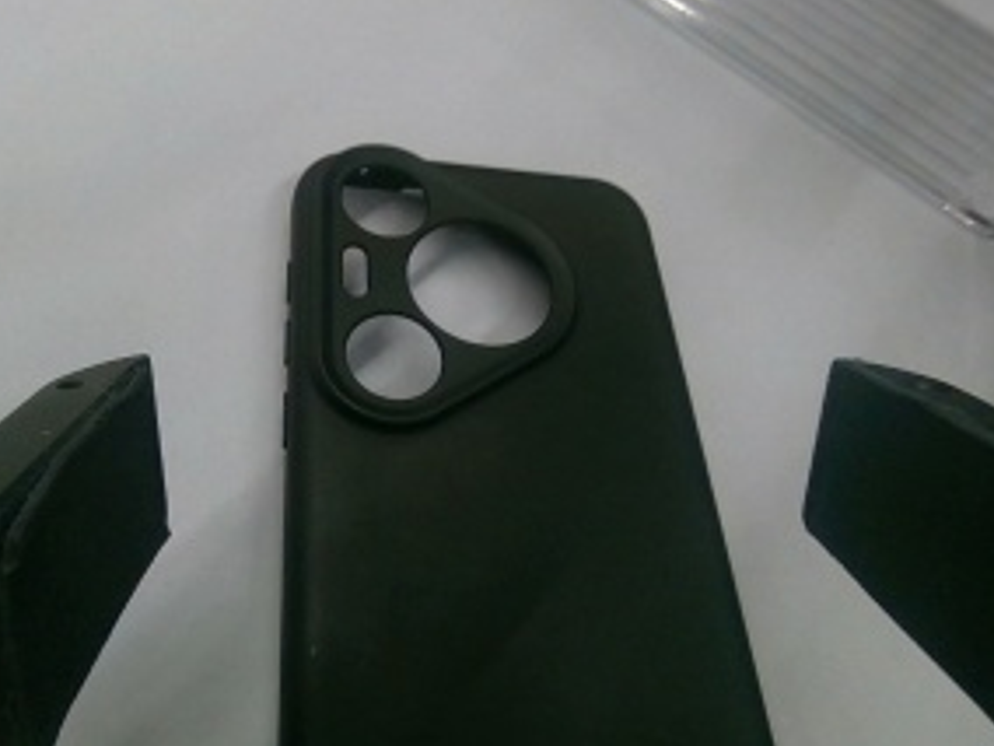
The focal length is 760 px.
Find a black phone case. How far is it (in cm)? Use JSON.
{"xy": [516, 656], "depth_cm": 11.7}
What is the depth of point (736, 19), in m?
0.222
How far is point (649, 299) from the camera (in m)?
0.155
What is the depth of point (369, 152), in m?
0.156
